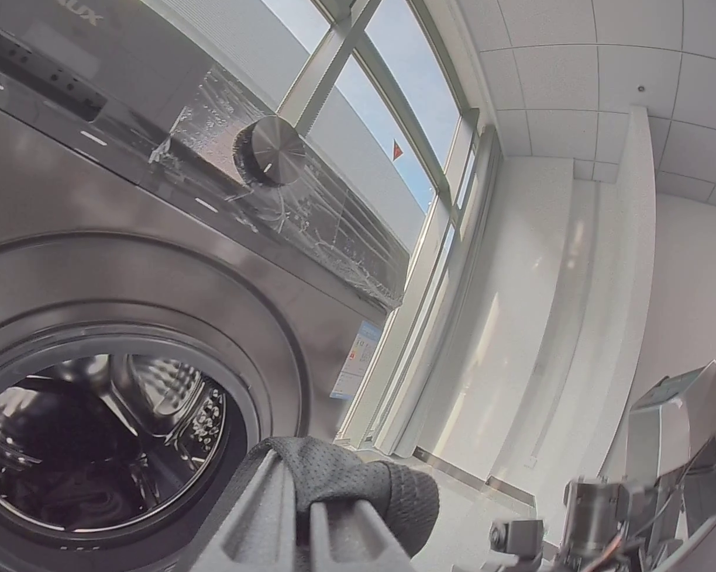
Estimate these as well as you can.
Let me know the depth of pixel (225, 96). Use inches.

Pixel (225, 96) lies at roughly 7.6 inches from the camera.

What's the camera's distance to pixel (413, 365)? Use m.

The distance between the lens and pixel (413, 365) is 2.206 meters.

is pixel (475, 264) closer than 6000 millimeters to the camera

yes

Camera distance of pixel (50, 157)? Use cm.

Along the camera's viewing axis, pixel (50, 157) is 11.1 centimeters out.

